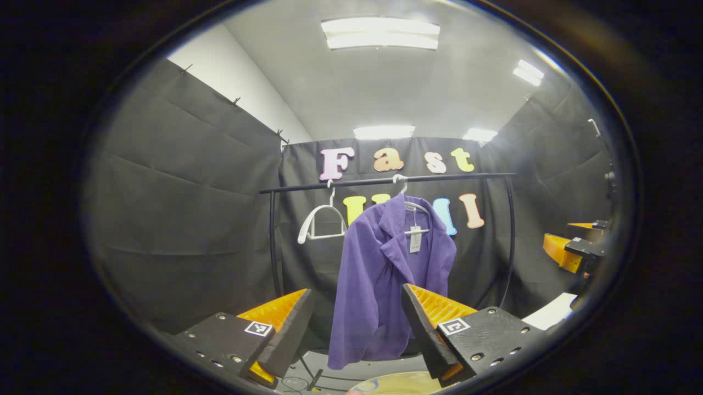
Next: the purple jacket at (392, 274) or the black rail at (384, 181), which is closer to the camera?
the purple jacket

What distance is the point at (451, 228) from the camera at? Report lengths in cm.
98.0cm

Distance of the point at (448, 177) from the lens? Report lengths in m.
0.522m

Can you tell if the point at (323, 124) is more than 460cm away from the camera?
no

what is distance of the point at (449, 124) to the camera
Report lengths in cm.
252.3cm

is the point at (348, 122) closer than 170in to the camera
yes

